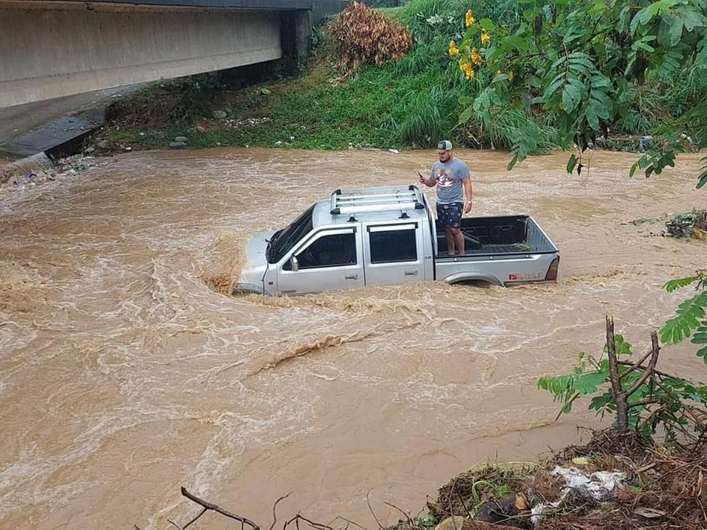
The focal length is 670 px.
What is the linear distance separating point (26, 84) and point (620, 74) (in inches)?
399

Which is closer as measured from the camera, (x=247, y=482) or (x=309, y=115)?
(x=247, y=482)

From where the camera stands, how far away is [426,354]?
24.3 feet

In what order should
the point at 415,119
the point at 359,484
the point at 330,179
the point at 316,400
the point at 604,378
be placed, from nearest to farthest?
1. the point at 604,378
2. the point at 359,484
3. the point at 316,400
4. the point at 330,179
5. the point at 415,119

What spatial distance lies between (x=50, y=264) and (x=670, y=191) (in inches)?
479

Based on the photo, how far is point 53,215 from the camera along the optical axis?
13023 millimetres

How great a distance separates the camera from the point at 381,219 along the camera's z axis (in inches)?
316

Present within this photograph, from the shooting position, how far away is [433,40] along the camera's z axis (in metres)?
23.7

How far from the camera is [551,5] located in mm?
3904

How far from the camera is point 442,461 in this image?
18.6 feet

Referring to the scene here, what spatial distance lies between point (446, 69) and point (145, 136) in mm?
10096

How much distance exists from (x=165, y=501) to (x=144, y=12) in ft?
37.4

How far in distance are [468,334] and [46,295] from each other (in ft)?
18.8

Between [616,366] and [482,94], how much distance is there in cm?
163

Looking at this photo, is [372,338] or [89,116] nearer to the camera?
[372,338]

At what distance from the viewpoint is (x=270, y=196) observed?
14297 mm

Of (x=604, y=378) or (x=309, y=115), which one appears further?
(x=309, y=115)

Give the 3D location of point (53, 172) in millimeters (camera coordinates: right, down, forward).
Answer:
(-7404, -2279, 16453)

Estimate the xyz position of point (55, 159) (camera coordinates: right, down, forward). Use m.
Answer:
(-8.00, -2.84, 17.88)

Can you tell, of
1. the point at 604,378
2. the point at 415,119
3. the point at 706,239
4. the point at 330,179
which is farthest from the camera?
the point at 415,119

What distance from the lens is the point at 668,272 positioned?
9.50 meters

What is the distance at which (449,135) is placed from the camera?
19.8m

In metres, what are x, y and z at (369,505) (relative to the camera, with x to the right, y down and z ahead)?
(0.11, 1.75, 4.84)
